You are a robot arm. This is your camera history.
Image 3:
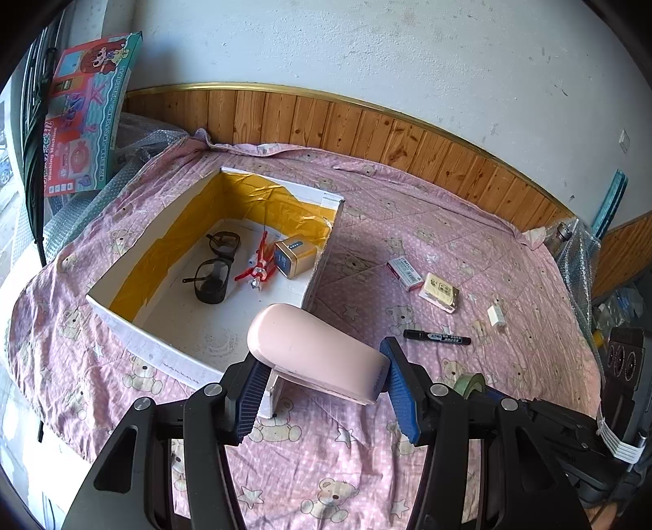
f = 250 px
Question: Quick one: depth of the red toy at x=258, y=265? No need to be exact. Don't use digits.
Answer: fifteen inches

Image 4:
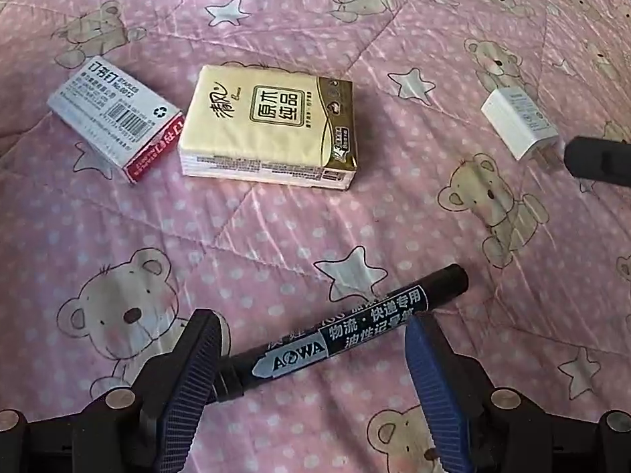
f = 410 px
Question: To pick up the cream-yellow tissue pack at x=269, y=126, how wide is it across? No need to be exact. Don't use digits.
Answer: three inches

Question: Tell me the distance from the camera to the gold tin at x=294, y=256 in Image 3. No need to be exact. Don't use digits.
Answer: fifteen inches

